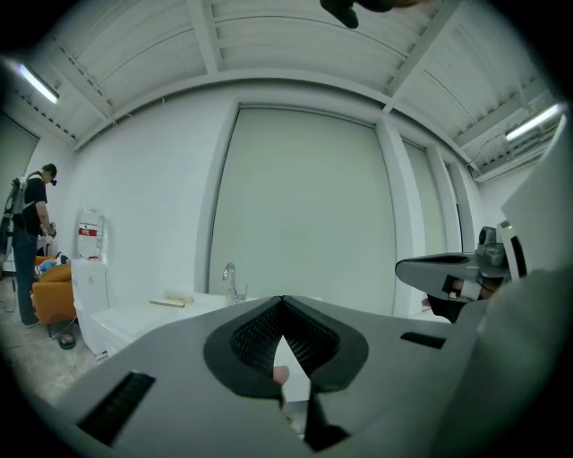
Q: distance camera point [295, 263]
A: About 88.3cm
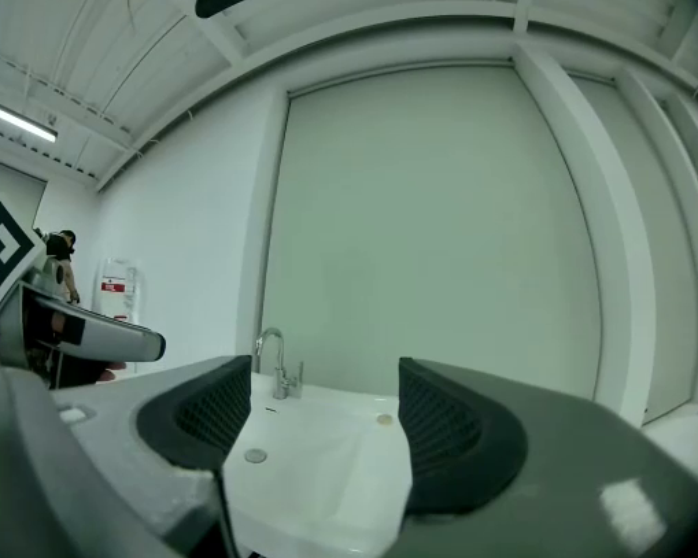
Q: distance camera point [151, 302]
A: About 97.4cm
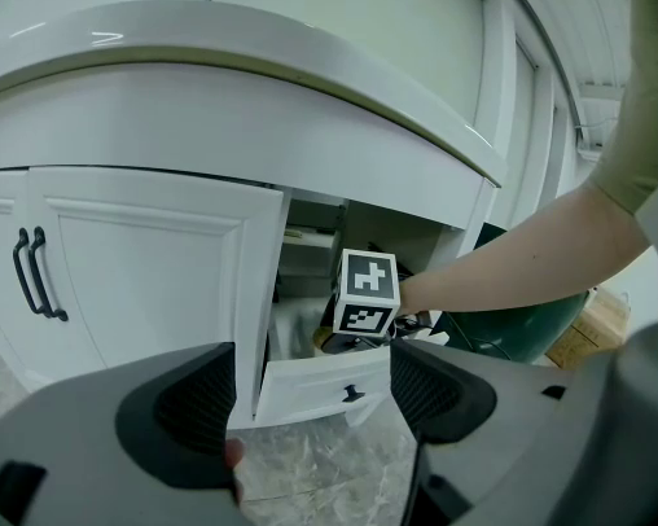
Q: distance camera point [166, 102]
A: About 9.1cm
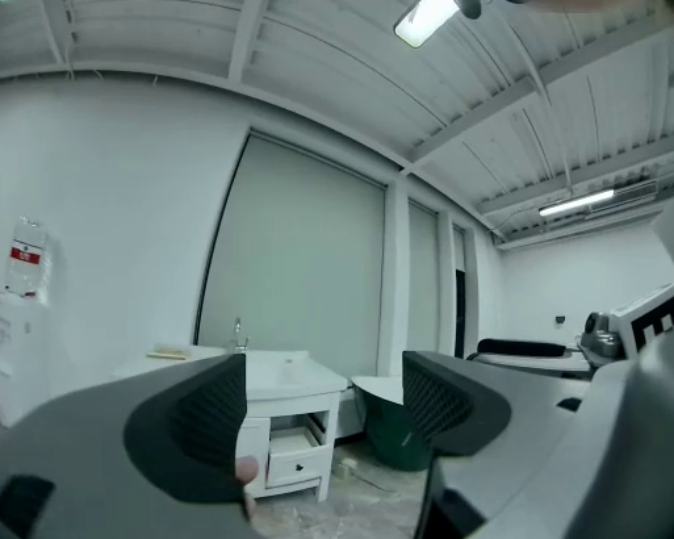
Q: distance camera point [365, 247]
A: About 186.0cm
